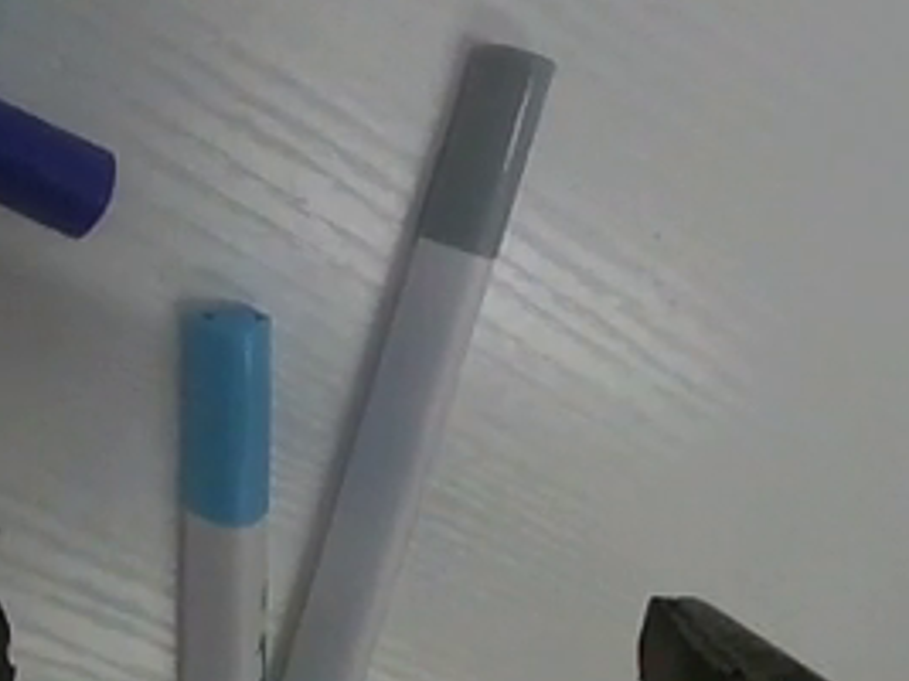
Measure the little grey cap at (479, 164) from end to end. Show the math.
Real span ≈ 3.0 cm
Edge pixels: (454, 247), (516, 49)
Span in pixels = sqrt((516 - 454)^2 + (247 - 49)^2) = 207 px
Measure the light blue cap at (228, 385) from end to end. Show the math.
Real span ≈ 3.3 cm
Edge pixels: (228, 304), (228, 526)
Span in pixels = 526 - 304 = 222 px
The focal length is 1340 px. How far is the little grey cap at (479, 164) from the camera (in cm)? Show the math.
Distance from the camera = focal length * real span / span in pixels = 1340 * 3.0 / 207 = 19.4 cm
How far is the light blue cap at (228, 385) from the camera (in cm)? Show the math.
Distance from the camera = focal length * real span / span in pixels = 1340 * 3.3 / 222 = 19.9 cm
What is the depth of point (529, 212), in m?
0.210
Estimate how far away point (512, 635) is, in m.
0.237
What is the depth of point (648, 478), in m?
0.237
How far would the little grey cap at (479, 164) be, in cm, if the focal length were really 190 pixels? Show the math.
Distance from the camera = focal length * real span / span in pixels = 190 * 3.0 / 207 = 2.8 cm
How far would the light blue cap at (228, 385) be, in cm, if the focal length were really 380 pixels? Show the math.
Distance from the camera = focal length * real span / span in pixels = 380 * 3.3 / 222 = 5.6 cm
